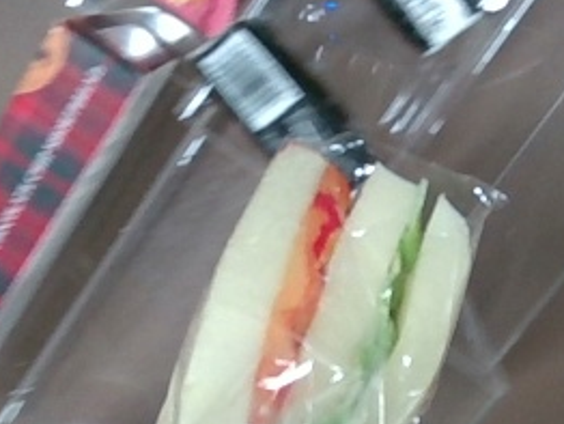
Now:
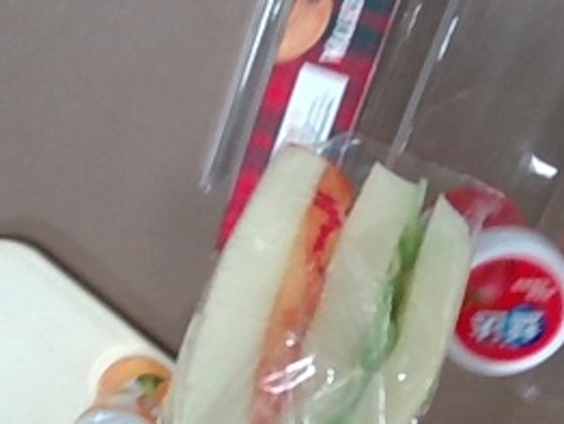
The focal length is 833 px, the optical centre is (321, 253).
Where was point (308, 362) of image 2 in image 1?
moved
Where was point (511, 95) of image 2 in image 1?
hidden
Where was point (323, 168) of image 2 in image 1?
moved
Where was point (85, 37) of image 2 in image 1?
out of view
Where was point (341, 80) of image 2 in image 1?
out of view
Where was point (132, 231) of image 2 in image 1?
out of view
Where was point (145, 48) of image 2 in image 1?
out of view
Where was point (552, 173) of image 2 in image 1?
out of view
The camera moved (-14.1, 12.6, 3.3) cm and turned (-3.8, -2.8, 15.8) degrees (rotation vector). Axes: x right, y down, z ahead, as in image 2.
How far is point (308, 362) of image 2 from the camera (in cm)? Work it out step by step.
Match in image 1: it moved, so can't triangulate
Depth by eye ≈ 14.9 cm
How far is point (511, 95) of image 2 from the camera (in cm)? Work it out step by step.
Match in image 1: hidden, so can't triangulate
Depth by eye ≈ 45.4 cm
